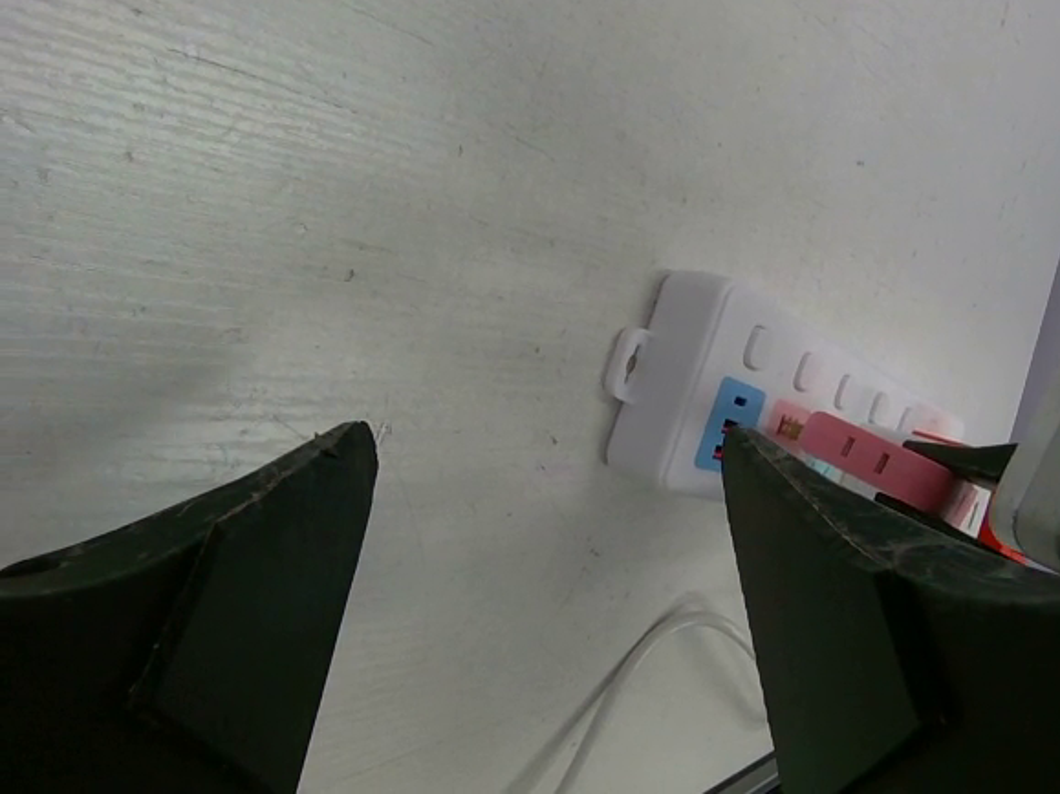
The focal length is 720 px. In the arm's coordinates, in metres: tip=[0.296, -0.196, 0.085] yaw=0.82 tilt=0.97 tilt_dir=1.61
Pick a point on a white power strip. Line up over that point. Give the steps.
White power strip: at (718, 355)
Where the gripper would land: (378, 381)
Error right in the image ≈ 0.111 m
Error up in the image ≈ -0.007 m, after correcting for the viewing angle (in raw pixels, the point is above the landing spot)
Image right, in the arm's axes = (cos(yaw), sin(yaw)) = (cos(0.82), sin(0.82)) = (0.682, 0.731)
Image up, in the arm's axes = (-sin(yaw), cos(yaw)) = (-0.731, 0.682)
Move = error right × image right + error up × image up = 0.111 × (0.682, 0.731) + (-0.007) × (-0.731, 0.682) = (0.081, 0.076) m
New position = tip + move = (0.296, -0.196) + (0.081, 0.076) = (0.377, -0.120) m
Distance to move = √(0.081² + 0.076²) = 0.111 m
Lined up already (within 0.02 m)? 0.111 ≥ 0.02, so no
